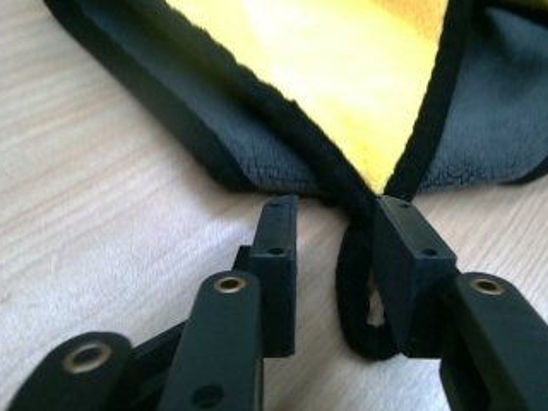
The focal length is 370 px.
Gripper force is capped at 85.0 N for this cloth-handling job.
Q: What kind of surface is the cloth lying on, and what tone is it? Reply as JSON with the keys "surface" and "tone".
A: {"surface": "wood-grain", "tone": "light"}
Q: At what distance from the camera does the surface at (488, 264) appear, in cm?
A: Approximately 12.3 cm.
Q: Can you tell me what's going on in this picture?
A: A dark two-fingered gripper is reaching toward a black loop on the corner of a yellow and grey cloth that lies on a light wood-grain surface.
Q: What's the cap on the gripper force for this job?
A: 85.0 N
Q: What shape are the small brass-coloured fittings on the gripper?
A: They are round, like little rings.
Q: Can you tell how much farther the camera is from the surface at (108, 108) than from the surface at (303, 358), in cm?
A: Approximately 3.5 cm.
